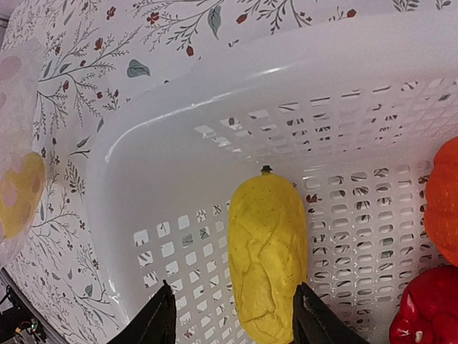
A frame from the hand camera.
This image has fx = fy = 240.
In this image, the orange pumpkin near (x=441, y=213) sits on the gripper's right.
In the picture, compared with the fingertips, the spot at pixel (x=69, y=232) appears higher.
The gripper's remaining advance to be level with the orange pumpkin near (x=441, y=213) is 0.013 meters.
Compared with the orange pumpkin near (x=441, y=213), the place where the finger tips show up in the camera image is lower.
